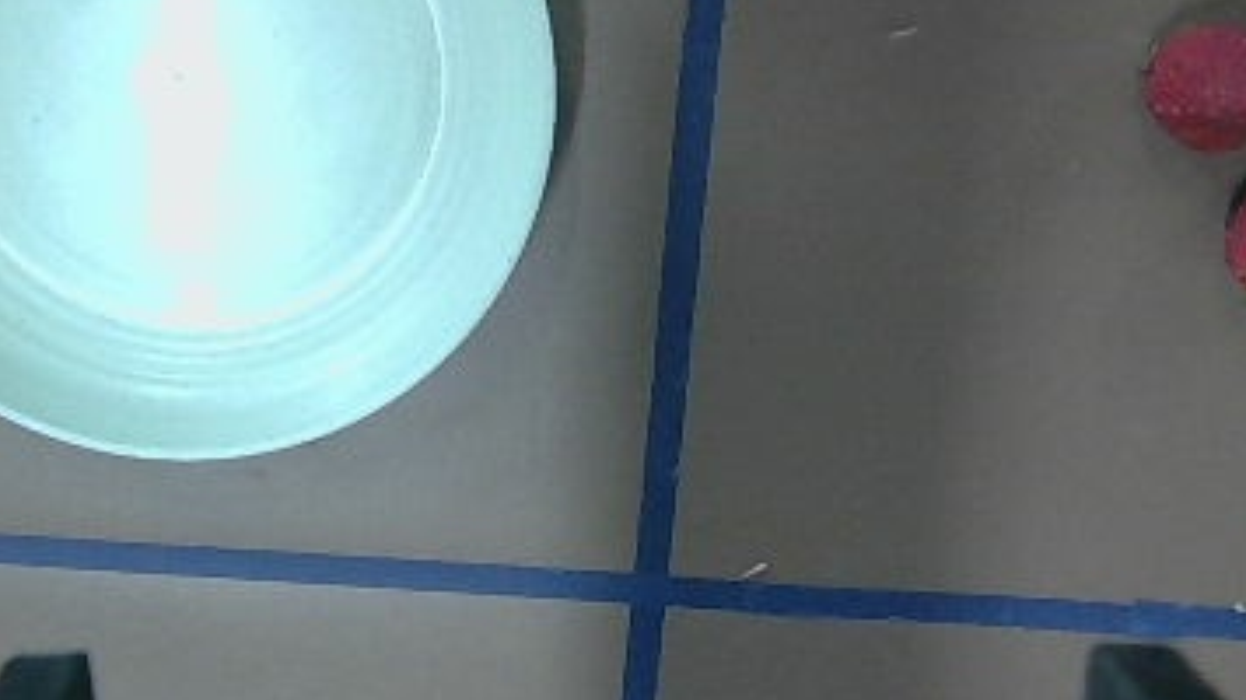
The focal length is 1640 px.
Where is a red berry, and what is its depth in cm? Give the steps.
Location: (1216, 82)
Opposite edges: (1184, 143), (1241, 27)
Size in pixels = √((1241 − 1184)² + (143 − 27)²) = 129 px
Real size ≈ 3.1 cm
Distance = focal length × real size / size in pixels = 1640 × 3.1 / 129 = 39.4 cm
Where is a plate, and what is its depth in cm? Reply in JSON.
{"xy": [166, 78], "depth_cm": 43.0}
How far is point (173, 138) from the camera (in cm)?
43.5
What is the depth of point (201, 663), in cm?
48.9
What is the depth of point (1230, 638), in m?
0.470
